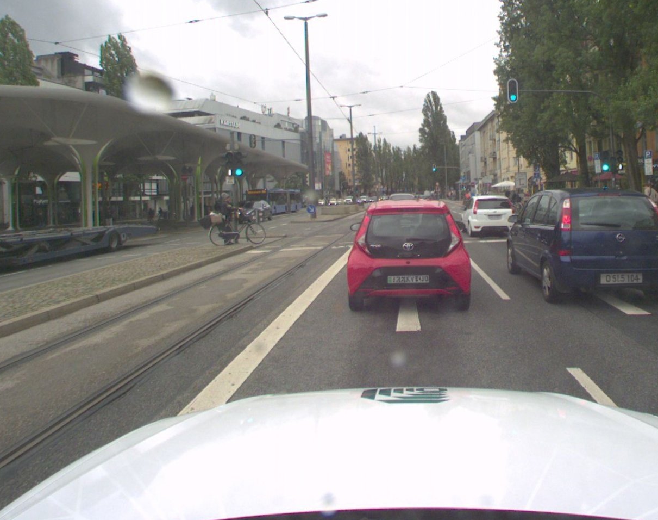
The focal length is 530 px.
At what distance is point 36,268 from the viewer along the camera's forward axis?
14979 mm

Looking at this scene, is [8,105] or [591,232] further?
[8,105]

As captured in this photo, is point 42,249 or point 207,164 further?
point 207,164

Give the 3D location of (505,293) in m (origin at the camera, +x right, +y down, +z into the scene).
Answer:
(2.67, 0.48, 7.73)

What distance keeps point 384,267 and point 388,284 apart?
239 mm

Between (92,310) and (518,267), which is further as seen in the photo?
(518,267)

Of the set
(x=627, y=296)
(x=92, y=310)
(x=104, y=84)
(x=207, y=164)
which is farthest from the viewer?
(x=104, y=84)

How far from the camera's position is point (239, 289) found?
9024 mm

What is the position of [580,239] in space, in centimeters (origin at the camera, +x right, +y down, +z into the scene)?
(328, -26, 650)

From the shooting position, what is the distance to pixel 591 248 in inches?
253

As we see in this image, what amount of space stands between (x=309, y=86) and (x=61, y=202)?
183 ft

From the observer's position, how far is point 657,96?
1654 cm

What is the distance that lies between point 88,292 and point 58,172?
6272 centimetres

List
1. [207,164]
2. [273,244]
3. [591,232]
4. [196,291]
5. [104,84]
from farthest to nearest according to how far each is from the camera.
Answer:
[104,84] > [207,164] > [273,244] > [196,291] > [591,232]

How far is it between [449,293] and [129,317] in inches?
168

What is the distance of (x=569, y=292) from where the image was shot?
6.71m

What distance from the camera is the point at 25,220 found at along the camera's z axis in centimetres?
6793

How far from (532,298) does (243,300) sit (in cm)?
422

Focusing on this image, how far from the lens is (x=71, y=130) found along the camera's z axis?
25.8 meters

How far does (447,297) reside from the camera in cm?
716

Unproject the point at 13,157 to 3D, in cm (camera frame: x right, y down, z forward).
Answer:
(-2970, -1008, 5422)

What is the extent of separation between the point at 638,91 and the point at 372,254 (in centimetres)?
1744

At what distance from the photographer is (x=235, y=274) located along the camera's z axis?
1087cm
